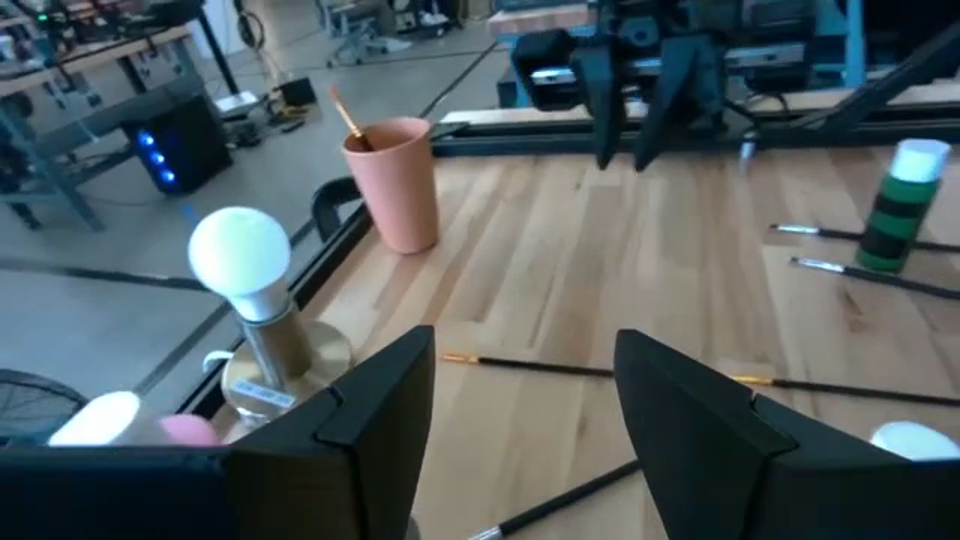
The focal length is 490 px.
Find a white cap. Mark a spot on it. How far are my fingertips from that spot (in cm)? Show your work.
Where the fingertips would meet: pixel (528, 358), depth: about 11.0 cm
White cap: pixel (921, 156), depth: about 33.1 cm
Forward = object depth - fingertip depth = 33.1 - 11.0 = 22.1 cm
Right of the fingertips: about 29.2 cm
Down from the fingertips: about -10.0 cm
Straight-line distance = sqrt(forward^2 + right^2 + down^2) = sqrt(22.1^2 + 29.2^2 + (-10.0)^2) = 38.0 cm
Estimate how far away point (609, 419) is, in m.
0.32
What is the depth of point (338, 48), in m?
4.88
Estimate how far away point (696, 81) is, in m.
0.30
